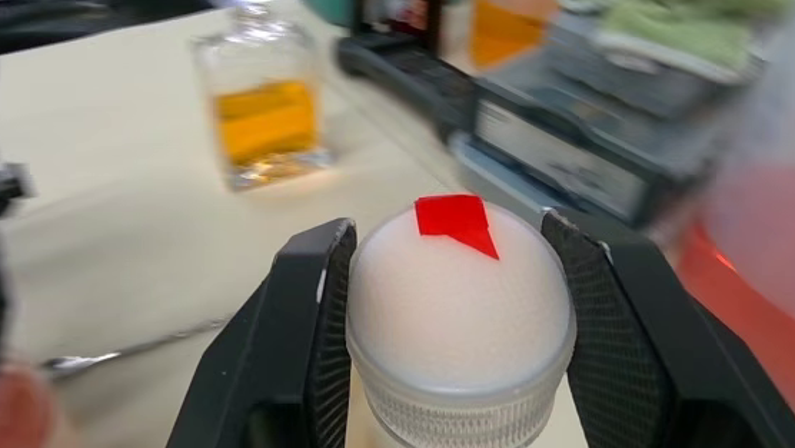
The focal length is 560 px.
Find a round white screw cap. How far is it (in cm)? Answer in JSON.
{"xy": [461, 334], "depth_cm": 7.9}
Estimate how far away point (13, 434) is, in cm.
19.4
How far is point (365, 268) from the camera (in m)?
0.090
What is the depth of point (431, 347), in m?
0.079
